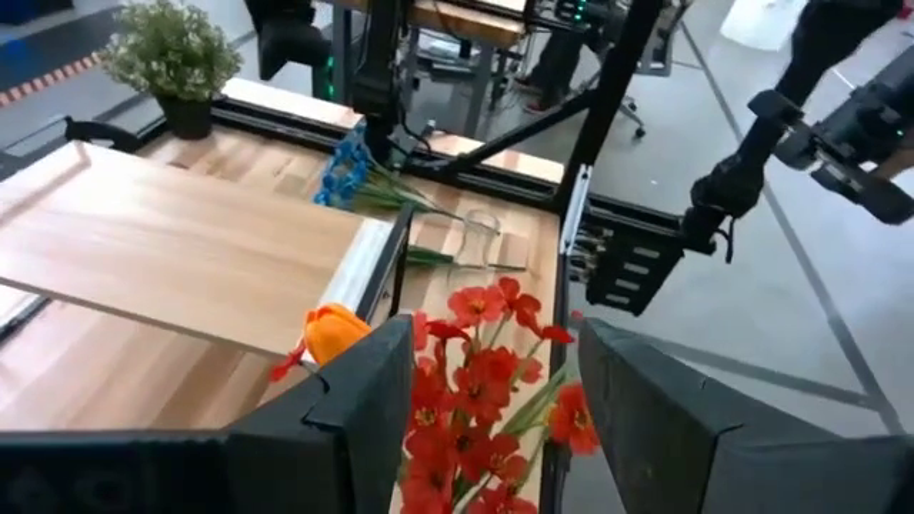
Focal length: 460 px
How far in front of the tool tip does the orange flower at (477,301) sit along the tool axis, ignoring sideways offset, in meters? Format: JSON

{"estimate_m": 0.154}

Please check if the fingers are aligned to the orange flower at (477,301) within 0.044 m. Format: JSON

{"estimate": false}

